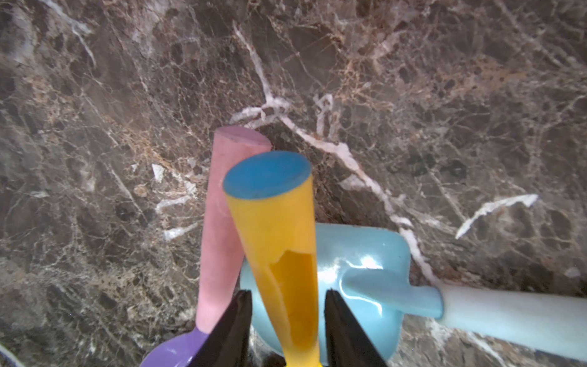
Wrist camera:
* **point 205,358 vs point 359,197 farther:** point 359,197
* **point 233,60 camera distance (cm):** 11.6
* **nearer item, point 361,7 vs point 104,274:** point 361,7
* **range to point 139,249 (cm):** 12.9
